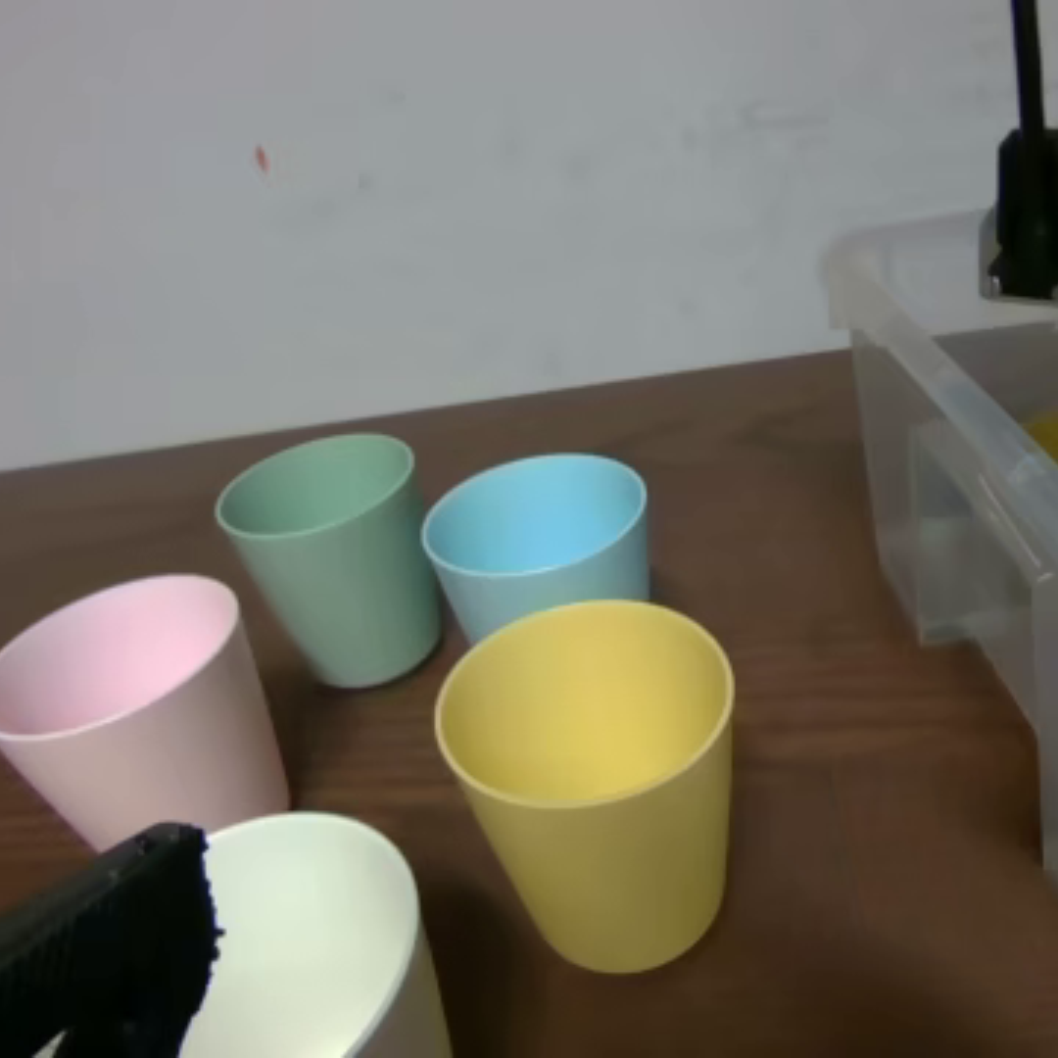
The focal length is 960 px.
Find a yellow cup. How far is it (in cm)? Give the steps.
Position in the image: (586, 703)
Opposite edges: (537, 614), (703, 932)
Span in the image = sqrt((703 - 537)^2 + (932 - 614)^2) = 359 px
Physical span ≈ 10.0 cm
Depth = focal length * physical span / span in the image = 960 * 10.0 / 359 = 26.7 cm
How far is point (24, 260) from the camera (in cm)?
55.5
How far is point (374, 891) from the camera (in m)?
0.211
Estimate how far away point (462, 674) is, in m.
0.258
